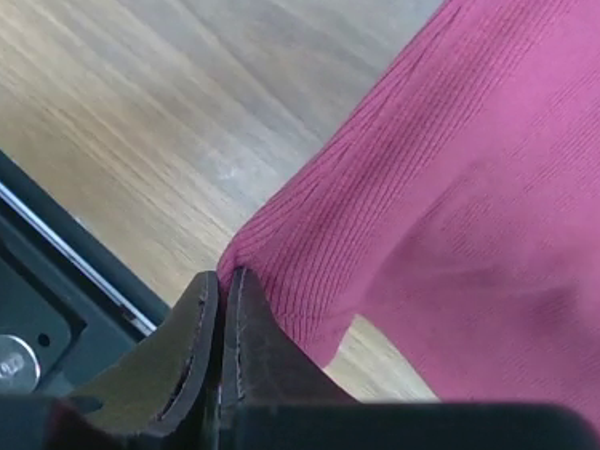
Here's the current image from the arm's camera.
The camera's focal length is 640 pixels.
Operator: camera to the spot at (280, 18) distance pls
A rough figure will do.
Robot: 232 mm.
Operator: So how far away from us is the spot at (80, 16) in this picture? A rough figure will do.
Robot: 246 mm.
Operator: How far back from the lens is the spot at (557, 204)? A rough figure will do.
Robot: 207 mm.
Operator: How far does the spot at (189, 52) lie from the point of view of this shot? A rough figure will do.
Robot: 241 mm.
